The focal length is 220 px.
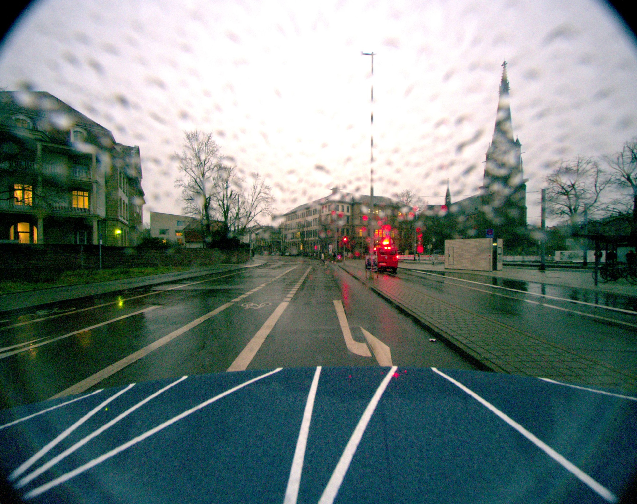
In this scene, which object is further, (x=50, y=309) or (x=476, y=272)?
(x=476, y=272)

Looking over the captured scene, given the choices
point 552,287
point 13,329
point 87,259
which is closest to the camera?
point 13,329

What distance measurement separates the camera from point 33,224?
27.2 m

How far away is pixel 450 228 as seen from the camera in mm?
69727

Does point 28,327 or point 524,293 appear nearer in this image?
point 28,327

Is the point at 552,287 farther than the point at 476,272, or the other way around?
the point at 476,272

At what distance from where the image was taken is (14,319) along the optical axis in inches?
254

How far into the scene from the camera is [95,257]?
2124 cm

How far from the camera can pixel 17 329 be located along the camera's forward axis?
5.55 metres

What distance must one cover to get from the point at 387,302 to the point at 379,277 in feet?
25.8

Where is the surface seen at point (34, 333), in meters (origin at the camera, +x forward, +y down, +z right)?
(5.20, 1.82, -6.62)

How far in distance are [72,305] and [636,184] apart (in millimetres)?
64750

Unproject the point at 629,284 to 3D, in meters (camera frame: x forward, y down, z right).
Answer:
(11.14, 1.47, 15.40)

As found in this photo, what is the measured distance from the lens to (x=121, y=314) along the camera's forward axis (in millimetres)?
6685

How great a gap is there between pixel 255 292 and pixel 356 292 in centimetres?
442

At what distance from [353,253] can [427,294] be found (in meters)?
65.7

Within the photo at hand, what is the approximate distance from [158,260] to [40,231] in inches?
666

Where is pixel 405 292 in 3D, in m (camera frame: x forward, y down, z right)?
(8.31, 1.42, 3.18)

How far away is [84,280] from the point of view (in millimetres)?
12656

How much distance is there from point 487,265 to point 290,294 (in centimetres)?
1780

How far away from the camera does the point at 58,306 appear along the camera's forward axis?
7.65 metres

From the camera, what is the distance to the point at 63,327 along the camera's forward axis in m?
5.56

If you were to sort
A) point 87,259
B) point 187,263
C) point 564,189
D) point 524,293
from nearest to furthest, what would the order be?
point 524,293
point 87,259
point 187,263
point 564,189
